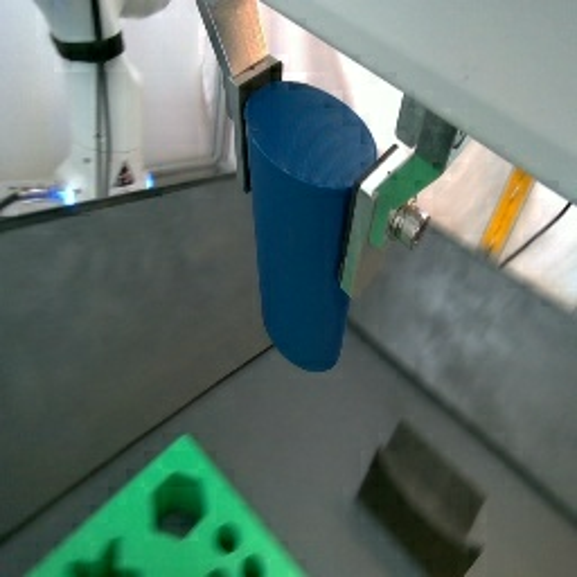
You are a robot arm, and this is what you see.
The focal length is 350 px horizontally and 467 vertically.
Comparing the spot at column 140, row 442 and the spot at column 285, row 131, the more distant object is the spot at column 140, row 442.
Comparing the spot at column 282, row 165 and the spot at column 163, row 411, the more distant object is the spot at column 163, row 411.
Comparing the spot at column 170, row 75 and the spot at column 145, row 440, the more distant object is the spot at column 170, row 75.
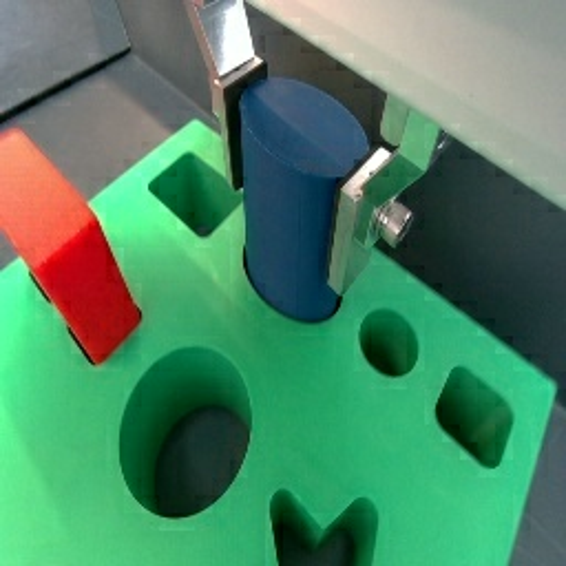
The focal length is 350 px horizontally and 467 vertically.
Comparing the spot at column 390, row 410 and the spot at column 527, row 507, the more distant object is the spot at column 527, row 507.
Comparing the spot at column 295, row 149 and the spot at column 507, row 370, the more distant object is the spot at column 507, row 370.
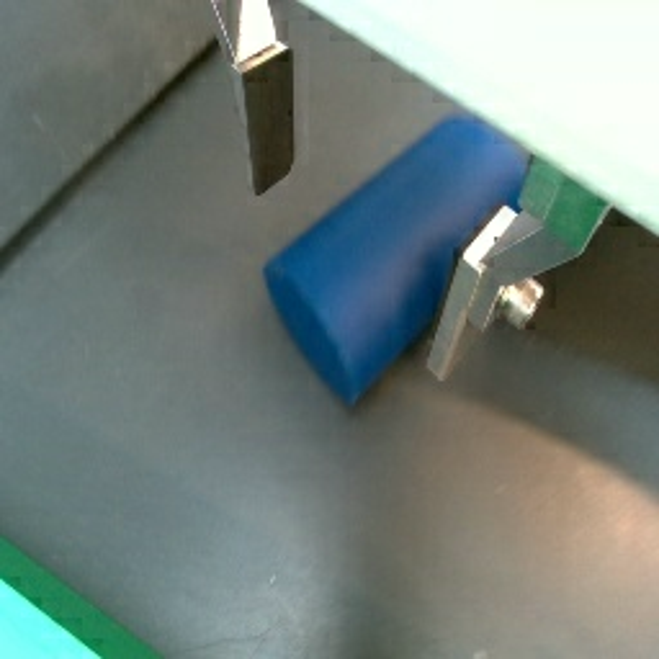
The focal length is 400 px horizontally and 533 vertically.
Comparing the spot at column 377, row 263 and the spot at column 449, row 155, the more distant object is the spot at column 449, row 155.
